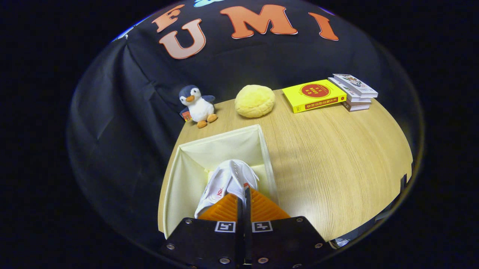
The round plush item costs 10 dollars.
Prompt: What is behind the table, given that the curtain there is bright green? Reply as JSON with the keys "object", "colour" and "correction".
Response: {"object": "curtain or cloth backdrop", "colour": "black", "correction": "The backdrop is black, not bright green."}

Prompt: Would you say the plush penguin at [197, 105] or the yellow book at [313, 95] is farther from the camera?
Response: the plush penguin

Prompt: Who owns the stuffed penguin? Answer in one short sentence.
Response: I can't tell from the photo who owns it.

Prompt: Do you know how wide the round yellow cushion at [255, 101] is? Round it. Spell it out.
Response: fifteen centimetres

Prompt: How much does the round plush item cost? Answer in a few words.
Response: 10 dollars

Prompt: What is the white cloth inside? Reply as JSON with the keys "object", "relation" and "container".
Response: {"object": "white cloth", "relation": "in", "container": "open cream box"}

Prompt: Quick one: depth of the round yellow cushion at [255, 101]? Round it. Spell it out.
Response: forty-two centimetres

